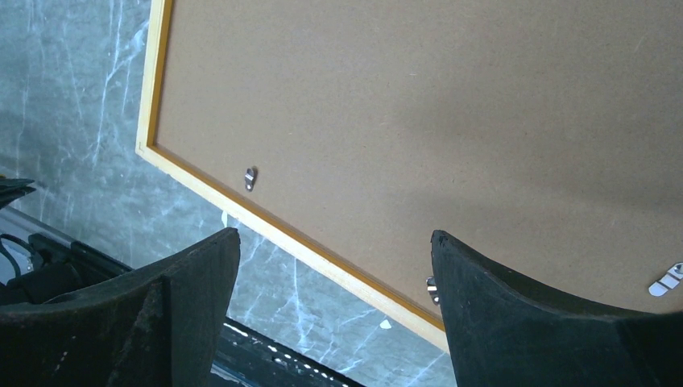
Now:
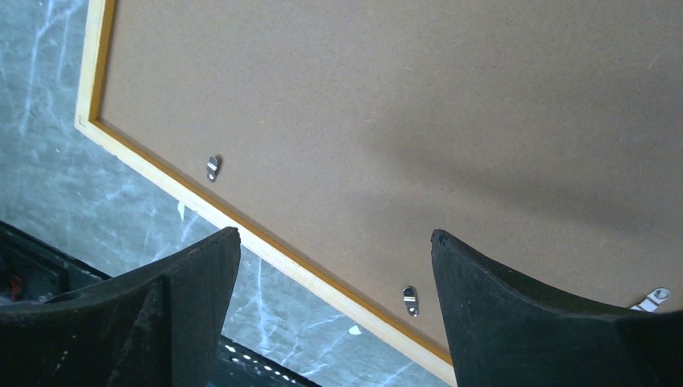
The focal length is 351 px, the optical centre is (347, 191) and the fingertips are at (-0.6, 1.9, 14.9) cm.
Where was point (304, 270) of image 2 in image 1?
[333, 266]
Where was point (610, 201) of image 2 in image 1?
[616, 179]
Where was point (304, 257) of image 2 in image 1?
[334, 254]
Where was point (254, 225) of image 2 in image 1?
[288, 227]
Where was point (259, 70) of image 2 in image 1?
[285, 89]
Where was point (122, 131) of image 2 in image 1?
[173, 153]
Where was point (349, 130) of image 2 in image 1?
[365, 134]
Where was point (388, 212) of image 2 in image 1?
[407, 206]
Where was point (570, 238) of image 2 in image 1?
[581, 218]
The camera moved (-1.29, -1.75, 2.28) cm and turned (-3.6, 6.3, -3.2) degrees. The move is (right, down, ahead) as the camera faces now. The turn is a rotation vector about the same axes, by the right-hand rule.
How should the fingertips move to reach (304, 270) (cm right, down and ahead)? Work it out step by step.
Same point in image 1: (333, 266)
Lens distortion: small
Without the rotation = (333, 266) rotated by (3.6, -6.3, 3.2) degrees = (291, 242)
Disparity in y = 242 - 270 = -28 px
Pixels from centre = 242 - 191 = 51 px
Depth = (focal length * move down - pixels from centre * move ahead) / disparity = (351 * (-1.75) - 51 * 2.28) / (-28) = (-614.25 - 116.28) / (-28) = -730.53 / (-28) = 26.1 cm
Right of the camera = (x - centre x) * depth / focal length = (304 - 347) * 26.1 / 351 = -3.2 cm
Down from the camera = (y - centre y) * depth / focal length = (270 - 191) * 26.1 / 351 = 5.9 cm
Offset = (right, down, depth) - fingertips = (-3.2, 5.9, 26.1) - (-0.6, 1.9, 14.9) = (-2.6, 4.0, 11.2) cm
If I closed now, would that point be between the fingertips? no
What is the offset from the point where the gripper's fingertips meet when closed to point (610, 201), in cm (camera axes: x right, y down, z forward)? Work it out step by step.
Same point in image 1: (616, 179)
Lens distortion: small
Without the rotation = (616, 179) rotated by (3.6, -6.3, 3.2) degrees = (561, 171)
Disparity in x = 561 - 610 = -49 px
Pixels from centre = 561 - 347 = 214 px
Depth = (focal length * move right - pixels from centre * move ahead) / disparity = (351 * (-1.29) - 214 * 2.28) / (-49) = (-452.79 - 487.92) / (-49) = -940.71 / (-49) = 19.2 cm
Right of the camera: about 14.6 cm
Down from the camera: about 0.5 cm
Offset = (right, down, depth) - fingertips = (14.6, 0.5, 19.2) - (-0.6, 1.9, 14.9) = (15.2, -1.4, 4.3) cm
If I closed now, would that point be between the fingertips? no
